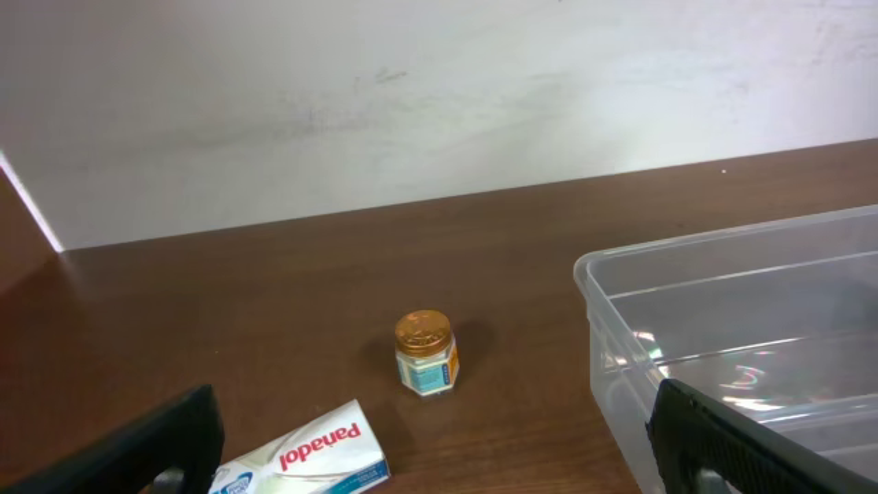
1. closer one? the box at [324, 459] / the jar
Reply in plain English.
When the box at [324, 459] and the jar are compared by distance to the camera, the closer is the box.
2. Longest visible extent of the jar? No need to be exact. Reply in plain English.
The estimate for the length of the jar is 6 cm.
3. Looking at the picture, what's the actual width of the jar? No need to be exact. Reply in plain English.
A gripper closing on the jar needs an opening of about 4 cm.
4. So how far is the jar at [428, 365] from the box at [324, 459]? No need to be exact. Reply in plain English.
The segment joining the jar at [428, 365] and the box at [324, 459] has a length of 9 cm.
